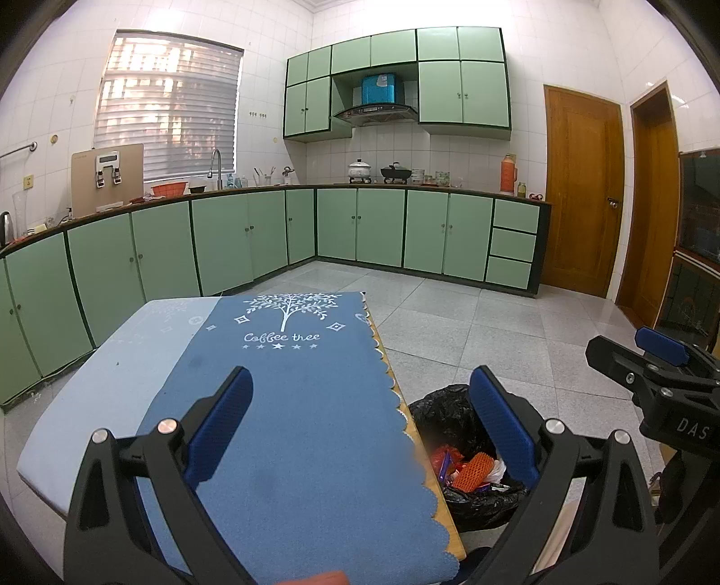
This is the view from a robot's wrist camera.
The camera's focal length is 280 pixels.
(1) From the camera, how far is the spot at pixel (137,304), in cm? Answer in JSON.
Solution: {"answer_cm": 126.9}
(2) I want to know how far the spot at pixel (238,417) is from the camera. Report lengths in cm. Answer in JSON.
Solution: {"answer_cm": 9.3}
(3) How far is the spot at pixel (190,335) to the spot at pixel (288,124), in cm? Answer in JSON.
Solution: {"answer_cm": 298.1}
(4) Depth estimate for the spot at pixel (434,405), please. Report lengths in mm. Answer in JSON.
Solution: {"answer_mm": 580}
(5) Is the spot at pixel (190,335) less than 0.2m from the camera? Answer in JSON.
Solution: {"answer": false}
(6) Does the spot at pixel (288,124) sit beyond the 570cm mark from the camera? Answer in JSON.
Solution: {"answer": false}
